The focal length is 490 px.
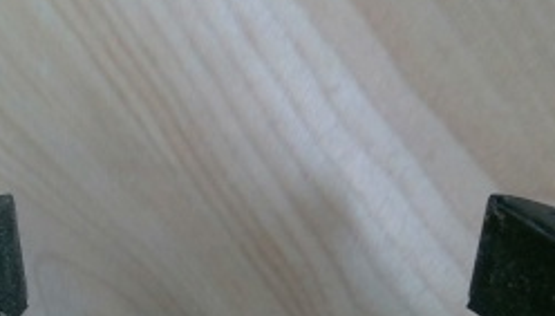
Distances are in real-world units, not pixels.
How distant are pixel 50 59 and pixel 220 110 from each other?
0.047 metres

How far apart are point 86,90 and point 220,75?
3.6 cm

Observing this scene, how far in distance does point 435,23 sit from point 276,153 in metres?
0.056

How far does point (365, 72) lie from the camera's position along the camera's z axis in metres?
0.140

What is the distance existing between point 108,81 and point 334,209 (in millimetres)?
71

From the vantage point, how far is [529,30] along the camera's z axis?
0.482 feet

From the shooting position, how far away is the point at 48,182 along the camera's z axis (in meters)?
0.126

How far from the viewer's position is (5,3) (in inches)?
4.88

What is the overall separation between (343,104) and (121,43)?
6.2 cm

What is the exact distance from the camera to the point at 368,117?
14.0 cm

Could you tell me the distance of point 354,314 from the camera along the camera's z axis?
5.54 inches

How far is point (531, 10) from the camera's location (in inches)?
5.78

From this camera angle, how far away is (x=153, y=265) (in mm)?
131

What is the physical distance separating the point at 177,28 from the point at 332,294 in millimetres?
86

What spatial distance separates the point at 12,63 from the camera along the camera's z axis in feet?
0.408

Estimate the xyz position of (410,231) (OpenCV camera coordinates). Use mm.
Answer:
(37, 21, 143)

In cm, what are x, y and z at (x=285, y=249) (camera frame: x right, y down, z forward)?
(0.2, 2.6, 13.7)

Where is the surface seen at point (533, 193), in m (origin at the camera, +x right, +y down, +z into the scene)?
(0.073, 0.011, 0.148)
